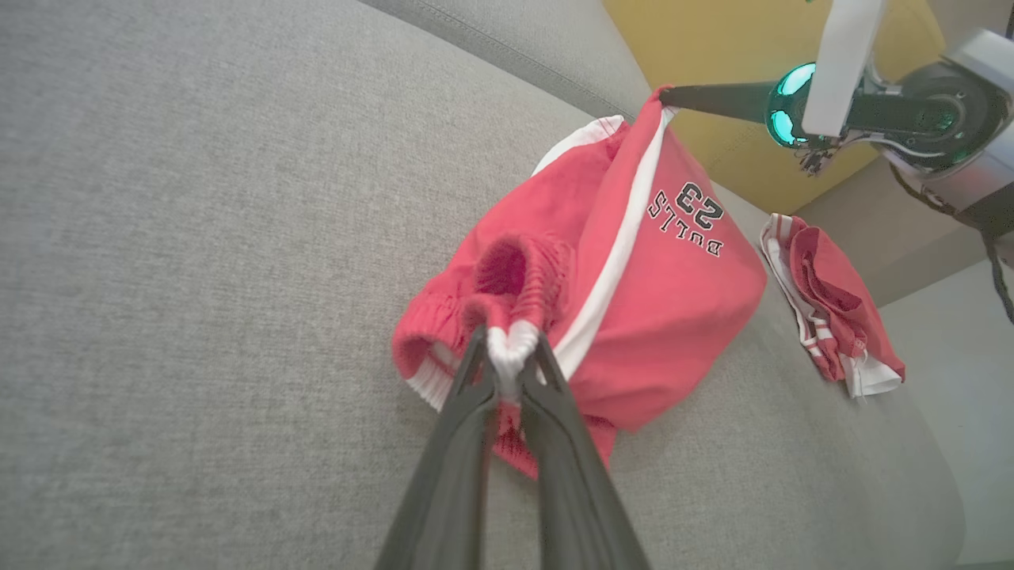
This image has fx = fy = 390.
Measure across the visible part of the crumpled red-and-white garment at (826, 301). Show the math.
Physical span ≈ 20.3 cm
Edge pixels: (783, 214), (872, 394)
Span in pixels = sqrt((872 - 783)^2 + (394 - 214)^2) = 201 px
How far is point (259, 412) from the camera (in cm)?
11.5
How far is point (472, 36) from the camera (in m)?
0.457
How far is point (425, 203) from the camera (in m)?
0.187
